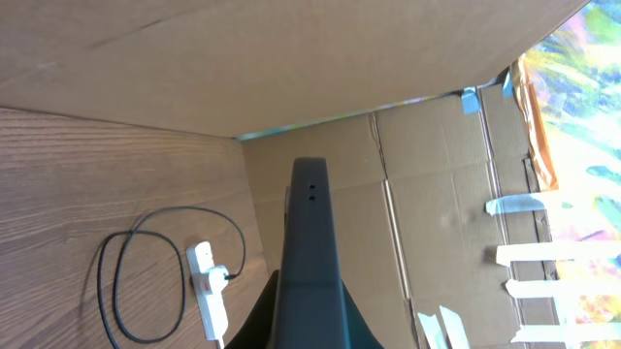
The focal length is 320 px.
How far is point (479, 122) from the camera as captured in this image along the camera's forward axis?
3.003 feet

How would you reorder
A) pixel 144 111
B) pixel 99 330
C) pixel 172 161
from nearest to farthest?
pixel 99 330 → pixel 144 111 → pixel 172 161

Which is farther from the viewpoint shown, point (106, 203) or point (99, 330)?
point (106, 203)

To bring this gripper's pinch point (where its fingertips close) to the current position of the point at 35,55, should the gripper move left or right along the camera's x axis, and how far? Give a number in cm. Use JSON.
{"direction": "left", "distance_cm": 25.9}

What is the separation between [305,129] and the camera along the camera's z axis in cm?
101.7

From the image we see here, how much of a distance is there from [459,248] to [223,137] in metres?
0.785

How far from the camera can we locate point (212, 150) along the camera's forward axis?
0.871m

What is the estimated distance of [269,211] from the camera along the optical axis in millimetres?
1060

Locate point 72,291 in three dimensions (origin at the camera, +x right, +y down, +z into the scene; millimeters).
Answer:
(-320, 156, 416)

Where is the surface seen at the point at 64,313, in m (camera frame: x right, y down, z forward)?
(-0.318, 0.179, 0.401)

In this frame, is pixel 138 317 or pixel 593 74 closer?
pixel 138 317

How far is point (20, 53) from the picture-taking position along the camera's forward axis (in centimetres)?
28.7

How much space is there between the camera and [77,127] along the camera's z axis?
1.553 ft

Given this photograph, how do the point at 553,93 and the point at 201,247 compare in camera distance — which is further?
the point at 553,93

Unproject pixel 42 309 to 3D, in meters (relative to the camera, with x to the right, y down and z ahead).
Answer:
(-0.327, 0.164, 0.378)

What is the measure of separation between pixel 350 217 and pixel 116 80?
0.761 metres

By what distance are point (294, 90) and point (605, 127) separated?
87.3 centimetres

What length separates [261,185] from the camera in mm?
1061

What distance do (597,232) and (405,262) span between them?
0.529 m

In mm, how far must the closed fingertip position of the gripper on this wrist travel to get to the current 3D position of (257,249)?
972

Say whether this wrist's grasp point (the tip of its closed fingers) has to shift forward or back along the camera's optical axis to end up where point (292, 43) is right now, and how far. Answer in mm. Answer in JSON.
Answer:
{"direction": "forward", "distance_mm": 297}

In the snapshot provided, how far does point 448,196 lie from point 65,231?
2.986ft

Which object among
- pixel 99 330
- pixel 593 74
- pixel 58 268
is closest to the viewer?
pixel 58 268

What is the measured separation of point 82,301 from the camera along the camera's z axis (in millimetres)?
428

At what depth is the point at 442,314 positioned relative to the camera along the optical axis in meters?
0.962

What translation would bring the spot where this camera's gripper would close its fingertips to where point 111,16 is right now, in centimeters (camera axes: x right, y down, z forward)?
(-16.8, -16.7, 16.8)

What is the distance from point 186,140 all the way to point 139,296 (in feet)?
1.209
